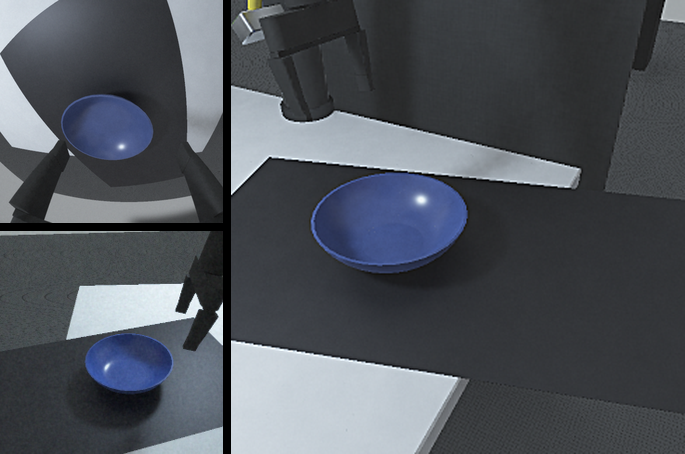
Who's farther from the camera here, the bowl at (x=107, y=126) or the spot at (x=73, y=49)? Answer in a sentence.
That would be the bowl at (x=107, y=126).
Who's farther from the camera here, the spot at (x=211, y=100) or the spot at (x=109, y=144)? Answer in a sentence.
That would be the spot at (x=109, y=144).
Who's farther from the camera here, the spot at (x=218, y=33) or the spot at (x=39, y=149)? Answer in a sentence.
That would be the spot at (x=39, y=149).
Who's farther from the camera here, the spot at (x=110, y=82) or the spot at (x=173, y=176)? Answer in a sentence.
That would be the spot at (x=173, y=176).
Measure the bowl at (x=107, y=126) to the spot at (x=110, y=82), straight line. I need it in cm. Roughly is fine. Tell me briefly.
Around 10cm.
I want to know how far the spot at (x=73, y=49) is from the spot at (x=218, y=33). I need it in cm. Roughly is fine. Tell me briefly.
Approximately 24cm.
